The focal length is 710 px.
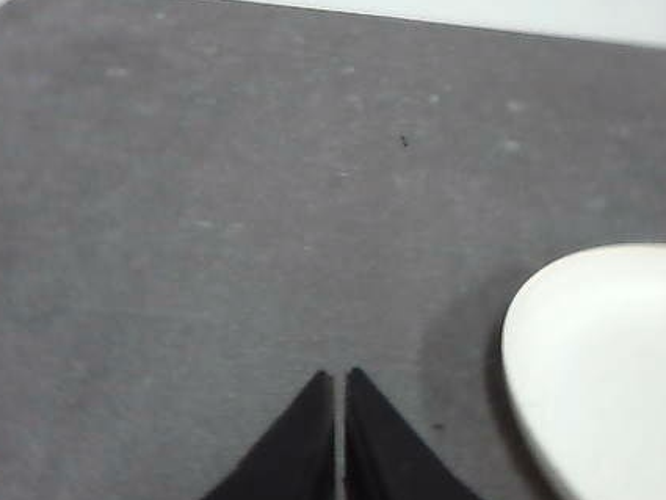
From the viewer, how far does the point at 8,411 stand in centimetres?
25.7

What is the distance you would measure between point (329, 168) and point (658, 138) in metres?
0.26

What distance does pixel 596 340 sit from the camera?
32.1 cm

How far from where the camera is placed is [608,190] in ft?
1.48

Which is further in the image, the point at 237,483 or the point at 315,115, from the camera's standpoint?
the point at 315,115

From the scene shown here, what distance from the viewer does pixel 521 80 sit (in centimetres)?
59.5

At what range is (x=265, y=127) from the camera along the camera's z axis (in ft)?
1.53

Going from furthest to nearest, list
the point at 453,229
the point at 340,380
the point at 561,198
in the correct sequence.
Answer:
the point at 561,198
the point at 453,229
the point at 340,380

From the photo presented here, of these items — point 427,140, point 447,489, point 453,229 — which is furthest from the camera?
point 427,140

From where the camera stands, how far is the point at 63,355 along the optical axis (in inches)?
11.09

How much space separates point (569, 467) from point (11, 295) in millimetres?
234

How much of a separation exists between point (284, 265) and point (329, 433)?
245 mm

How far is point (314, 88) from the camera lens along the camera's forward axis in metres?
0.53

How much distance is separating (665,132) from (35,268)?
1.489 ft

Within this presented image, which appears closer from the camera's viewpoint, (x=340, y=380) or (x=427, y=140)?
(x=340, y=380)

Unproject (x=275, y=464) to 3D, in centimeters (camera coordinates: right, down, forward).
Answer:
(-0.7, 2.7, 9.0)

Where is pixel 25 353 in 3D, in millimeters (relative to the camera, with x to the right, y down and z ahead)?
(-119, 40, 280)

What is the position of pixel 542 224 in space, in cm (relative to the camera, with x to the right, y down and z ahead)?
(12.0, -1.4, 40.6)

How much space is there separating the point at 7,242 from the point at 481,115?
339mm

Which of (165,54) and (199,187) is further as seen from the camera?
(165,54)

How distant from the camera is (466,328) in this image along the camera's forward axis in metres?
0.32

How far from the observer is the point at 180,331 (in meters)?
0.30

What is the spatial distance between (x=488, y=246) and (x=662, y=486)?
153 millimetres
